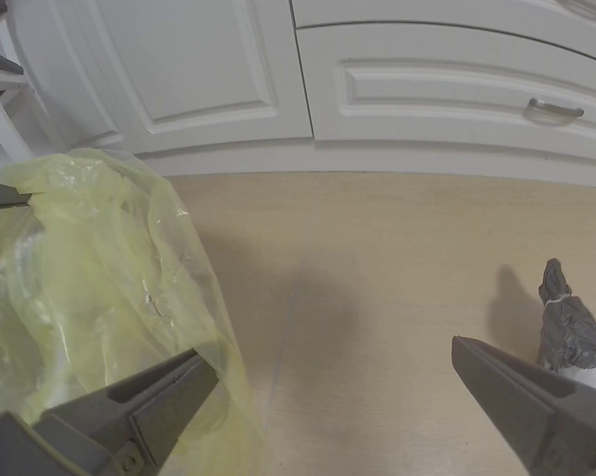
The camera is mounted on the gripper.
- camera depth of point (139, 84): 0.364 metres
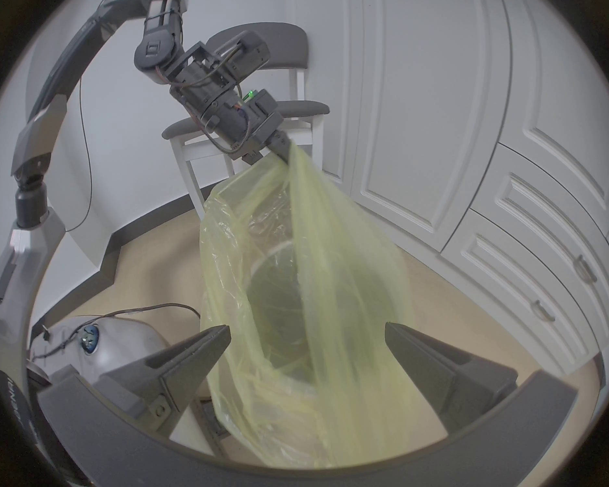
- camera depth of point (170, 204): 0.717 metres
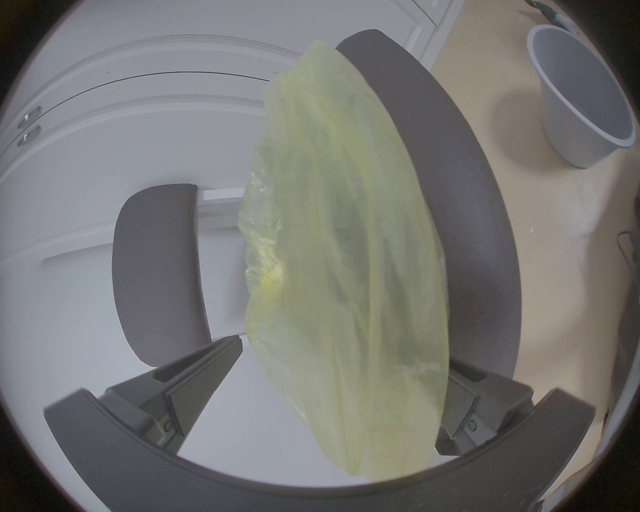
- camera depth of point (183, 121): 0.226 metres
